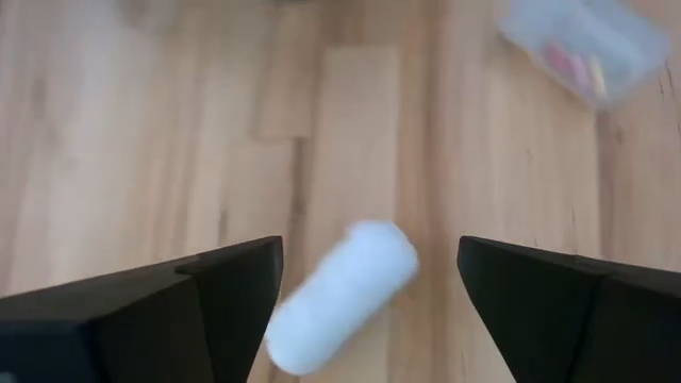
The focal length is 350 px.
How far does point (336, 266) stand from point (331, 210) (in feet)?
0.109

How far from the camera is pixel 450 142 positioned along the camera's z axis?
172 millimetres

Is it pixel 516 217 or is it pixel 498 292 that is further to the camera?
pixel 516 217

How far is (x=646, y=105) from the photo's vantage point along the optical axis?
6.25 inches

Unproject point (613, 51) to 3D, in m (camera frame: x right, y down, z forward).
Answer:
(0.118, -0.062, 0.148)

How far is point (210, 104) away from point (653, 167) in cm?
22.5

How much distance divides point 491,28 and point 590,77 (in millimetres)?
52

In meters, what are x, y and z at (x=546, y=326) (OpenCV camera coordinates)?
(0.041, 0.027, 0.069)

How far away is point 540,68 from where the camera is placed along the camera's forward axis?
0.169m

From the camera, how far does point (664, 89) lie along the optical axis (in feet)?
0.519

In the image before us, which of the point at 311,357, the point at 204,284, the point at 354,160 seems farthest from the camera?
the point at 354,160

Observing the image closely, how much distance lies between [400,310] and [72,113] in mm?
227

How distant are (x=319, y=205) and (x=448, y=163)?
69 millimetres

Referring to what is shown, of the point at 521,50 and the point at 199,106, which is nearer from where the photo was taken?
the point at 521,50

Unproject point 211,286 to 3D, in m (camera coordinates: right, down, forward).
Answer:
(-0.025, 0.018, 0.065)

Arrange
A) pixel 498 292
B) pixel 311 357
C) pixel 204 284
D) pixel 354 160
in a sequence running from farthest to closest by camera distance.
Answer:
pixel 354 160 > pixel 311 357 > pixel 498 292 > pixel 204 284

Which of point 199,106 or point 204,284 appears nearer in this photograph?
point 204,284

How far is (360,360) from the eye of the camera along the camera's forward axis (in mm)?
167

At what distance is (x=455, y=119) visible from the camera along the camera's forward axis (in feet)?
0.568

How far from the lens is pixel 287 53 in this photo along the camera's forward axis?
0.632ft

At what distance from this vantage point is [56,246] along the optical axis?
20.3 centimetres

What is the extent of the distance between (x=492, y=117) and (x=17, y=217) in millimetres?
281

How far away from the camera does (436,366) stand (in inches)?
6.35
